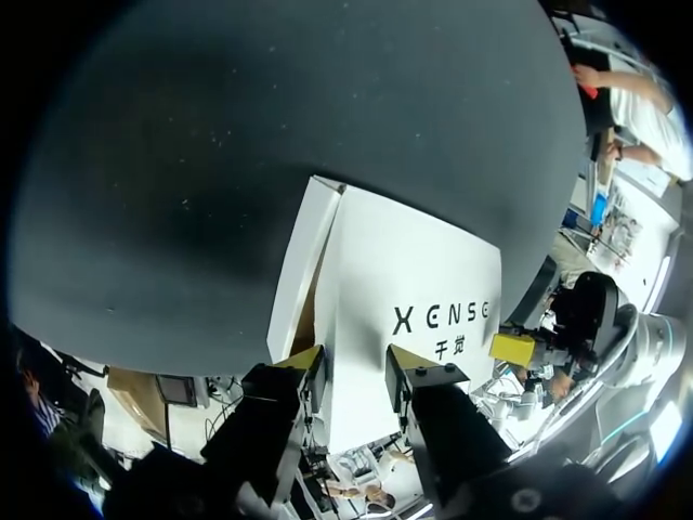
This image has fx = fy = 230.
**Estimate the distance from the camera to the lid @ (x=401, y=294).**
From the viewpoint of this photo, the lid @ (x=401, y=294) is 0.131 m away.

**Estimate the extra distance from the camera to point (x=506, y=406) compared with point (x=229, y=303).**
From the camera, point (x=506, y=406) is more distant than point (x=229, y=303) by 0.794 m.

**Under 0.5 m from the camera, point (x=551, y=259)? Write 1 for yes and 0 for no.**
0

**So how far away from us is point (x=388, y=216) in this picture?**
The depth of point (x=388, y=216) is 0.125 m.

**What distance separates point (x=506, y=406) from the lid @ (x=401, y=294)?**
The segment joining point (x=506, y=406) and the lid @ (x=401, y=294) has a length of 1.427 m.

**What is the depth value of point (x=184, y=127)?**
Point (x=184, y=127) sits 0.077 m from the camera.

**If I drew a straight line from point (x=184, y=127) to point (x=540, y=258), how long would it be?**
Point (x=540, y=258) lies at a distance from point (x=184, y=127) of about 0.691 m.

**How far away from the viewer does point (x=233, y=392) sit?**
The camera is separated from point (x=233, y=392) by 0.820 m.

